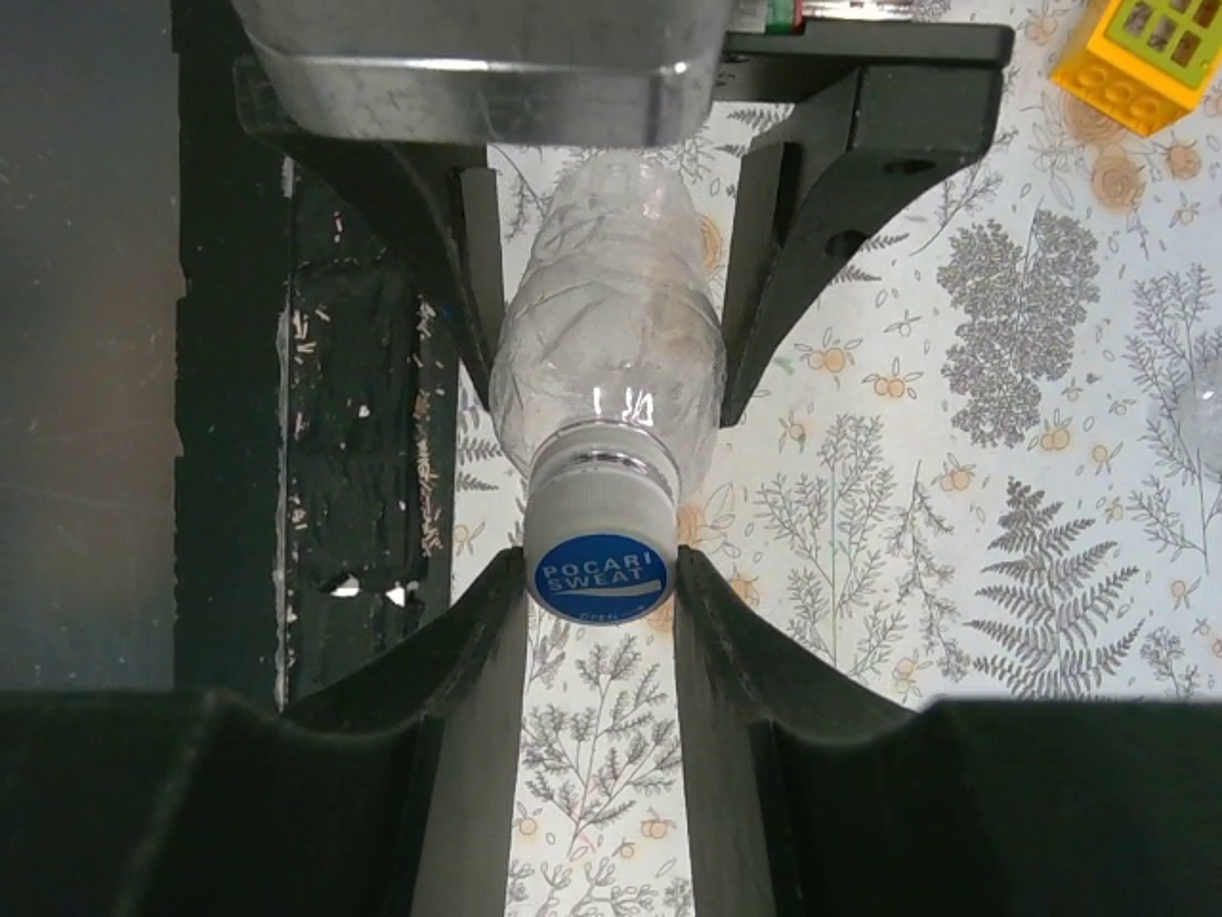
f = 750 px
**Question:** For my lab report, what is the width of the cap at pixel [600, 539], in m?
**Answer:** 0.028 m

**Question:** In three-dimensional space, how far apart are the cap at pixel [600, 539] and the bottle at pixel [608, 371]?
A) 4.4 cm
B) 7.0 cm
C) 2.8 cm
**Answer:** A) 4.4 cm

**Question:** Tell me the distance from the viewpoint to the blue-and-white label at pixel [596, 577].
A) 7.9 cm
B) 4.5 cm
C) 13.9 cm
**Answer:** C) 13.9 cm

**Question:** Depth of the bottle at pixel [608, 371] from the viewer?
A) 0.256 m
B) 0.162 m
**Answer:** B) 0.162 m

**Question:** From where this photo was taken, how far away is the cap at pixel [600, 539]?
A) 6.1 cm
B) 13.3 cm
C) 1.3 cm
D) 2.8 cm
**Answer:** B) 13.3 cm

